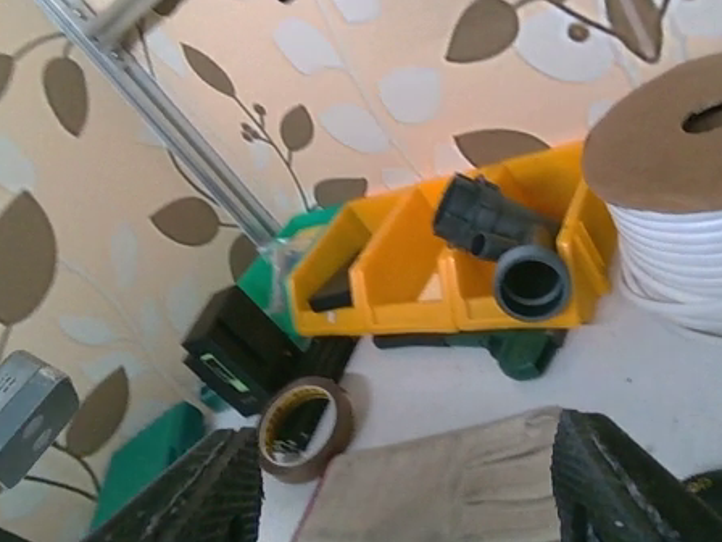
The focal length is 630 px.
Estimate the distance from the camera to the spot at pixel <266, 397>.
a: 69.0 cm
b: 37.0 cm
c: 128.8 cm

a

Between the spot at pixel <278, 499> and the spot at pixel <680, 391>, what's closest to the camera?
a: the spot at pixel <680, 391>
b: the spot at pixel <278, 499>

a

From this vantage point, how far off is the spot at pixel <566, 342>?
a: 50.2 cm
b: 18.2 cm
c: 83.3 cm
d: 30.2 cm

a

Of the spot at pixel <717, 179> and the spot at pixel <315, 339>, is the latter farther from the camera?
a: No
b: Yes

b

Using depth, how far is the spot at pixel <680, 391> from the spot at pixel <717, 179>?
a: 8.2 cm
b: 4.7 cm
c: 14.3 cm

c

